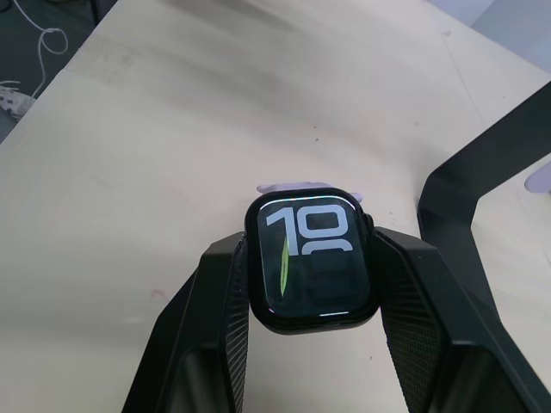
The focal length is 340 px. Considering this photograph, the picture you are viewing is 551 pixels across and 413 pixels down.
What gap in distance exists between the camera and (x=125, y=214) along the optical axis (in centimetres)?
15.7

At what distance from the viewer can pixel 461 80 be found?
458mm

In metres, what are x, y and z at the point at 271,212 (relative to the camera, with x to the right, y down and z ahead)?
(-0.001, 0.002, 0.100)

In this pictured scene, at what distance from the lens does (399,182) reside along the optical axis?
266mm

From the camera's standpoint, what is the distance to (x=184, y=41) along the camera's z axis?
0.248 m

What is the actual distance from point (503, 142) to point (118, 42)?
0.260m

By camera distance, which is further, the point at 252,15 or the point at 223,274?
the point at 252,15

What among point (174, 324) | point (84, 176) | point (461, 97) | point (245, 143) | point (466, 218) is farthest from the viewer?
point (461, 97)

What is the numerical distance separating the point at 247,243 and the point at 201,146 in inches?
4.61

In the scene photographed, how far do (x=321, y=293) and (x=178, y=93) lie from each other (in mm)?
175

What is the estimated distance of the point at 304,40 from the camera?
329 mm

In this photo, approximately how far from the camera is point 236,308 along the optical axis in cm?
6.8

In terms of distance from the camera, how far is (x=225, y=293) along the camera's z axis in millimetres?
65

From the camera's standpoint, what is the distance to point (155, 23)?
0.803 feet

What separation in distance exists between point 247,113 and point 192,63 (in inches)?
2.15

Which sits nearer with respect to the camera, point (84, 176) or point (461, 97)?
point (84, 176)

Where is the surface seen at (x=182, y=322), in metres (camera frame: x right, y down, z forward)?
(-0.017, 0.021, 0.061)

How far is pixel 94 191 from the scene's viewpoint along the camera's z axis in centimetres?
15.7

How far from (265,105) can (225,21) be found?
0.101 metres

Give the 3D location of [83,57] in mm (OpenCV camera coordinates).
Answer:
(-114, -89, 200)

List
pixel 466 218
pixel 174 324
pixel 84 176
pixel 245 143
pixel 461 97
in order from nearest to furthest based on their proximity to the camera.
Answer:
pixel 174 324 → pixel 84 176 → pixel 245 143 → pixel 466 218 → pixel 461 97

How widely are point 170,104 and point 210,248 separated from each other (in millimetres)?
151
